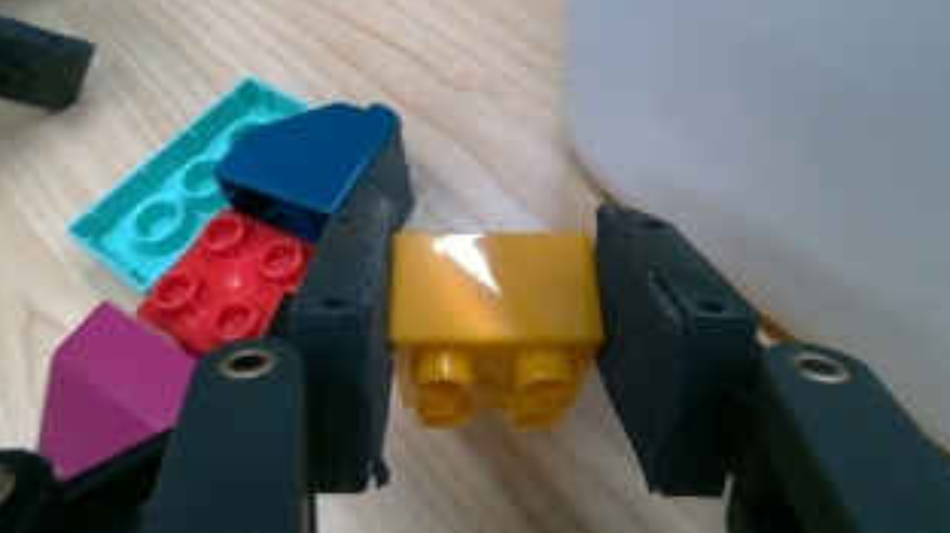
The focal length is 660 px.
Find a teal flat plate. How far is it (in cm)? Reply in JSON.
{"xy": [172, 220], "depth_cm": 16.9}
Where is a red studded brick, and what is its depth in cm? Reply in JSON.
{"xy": [229, 278], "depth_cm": 14.0}
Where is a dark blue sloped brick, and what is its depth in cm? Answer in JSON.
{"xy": [302, 162], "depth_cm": 14.2}
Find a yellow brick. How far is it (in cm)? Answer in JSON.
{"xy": [491, 309], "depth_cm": 9.6}
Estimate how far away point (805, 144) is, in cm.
9.9
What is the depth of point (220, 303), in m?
0.138
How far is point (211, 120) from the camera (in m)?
0.180
